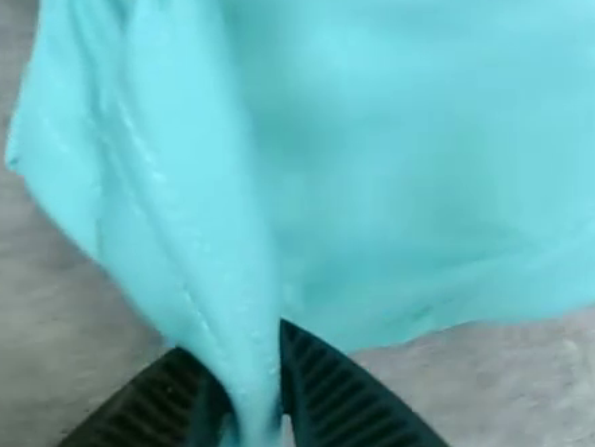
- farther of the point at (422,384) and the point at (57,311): the point at (422,384)
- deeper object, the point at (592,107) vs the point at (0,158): the point at (592,107)
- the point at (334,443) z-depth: 9.4 cm
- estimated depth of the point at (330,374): 11.2 cm
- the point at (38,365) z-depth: 17.4 cm
